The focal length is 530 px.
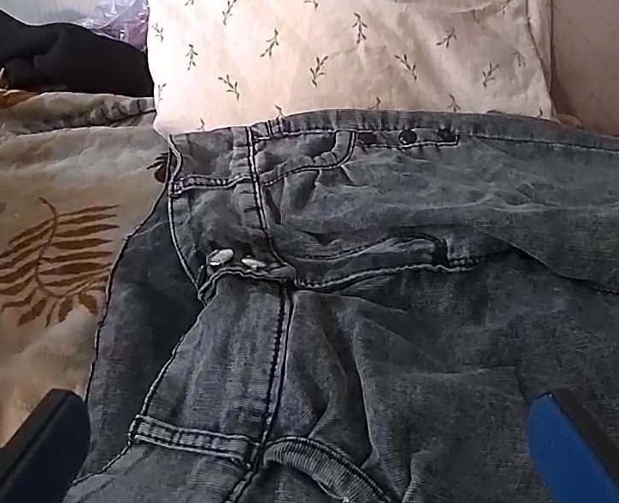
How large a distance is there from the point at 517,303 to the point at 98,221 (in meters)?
0.308

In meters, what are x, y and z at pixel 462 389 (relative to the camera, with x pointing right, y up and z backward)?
(0.068, -0.062, -0.224)

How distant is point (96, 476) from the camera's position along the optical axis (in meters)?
0.205

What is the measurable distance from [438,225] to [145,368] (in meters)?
0.180

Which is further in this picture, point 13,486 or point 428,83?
point 428,83

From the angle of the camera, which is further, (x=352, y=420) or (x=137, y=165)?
(x=137, y=165)

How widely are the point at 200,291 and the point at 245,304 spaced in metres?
0.034

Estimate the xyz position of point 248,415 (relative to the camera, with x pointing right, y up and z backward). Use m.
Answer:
(-0.026, -0.071, -0.220)

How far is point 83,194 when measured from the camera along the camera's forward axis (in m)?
0.424

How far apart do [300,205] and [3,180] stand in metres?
0.310

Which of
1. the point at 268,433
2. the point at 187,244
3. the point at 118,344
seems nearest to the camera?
the point at 268,433

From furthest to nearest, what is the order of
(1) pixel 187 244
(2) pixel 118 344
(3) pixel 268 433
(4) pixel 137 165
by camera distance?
(4) pixel 137 165 → (1) pixel 187 244 → (2) pixel 118 344 → (3) pixel 268 433

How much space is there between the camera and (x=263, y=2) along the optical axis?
1.384 ft

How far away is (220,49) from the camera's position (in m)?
0.435

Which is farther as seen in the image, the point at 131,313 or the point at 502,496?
the point at 131,313

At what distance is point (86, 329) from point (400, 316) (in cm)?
17.7

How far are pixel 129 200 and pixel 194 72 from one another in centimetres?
12.8

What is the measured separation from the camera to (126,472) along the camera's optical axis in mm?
202

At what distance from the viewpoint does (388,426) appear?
20.3cm

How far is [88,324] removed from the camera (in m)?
0.288

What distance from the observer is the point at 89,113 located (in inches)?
19.89

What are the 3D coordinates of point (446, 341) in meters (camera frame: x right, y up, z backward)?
(0.071, -0.047, -0.263)

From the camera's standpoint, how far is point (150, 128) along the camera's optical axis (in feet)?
1.623
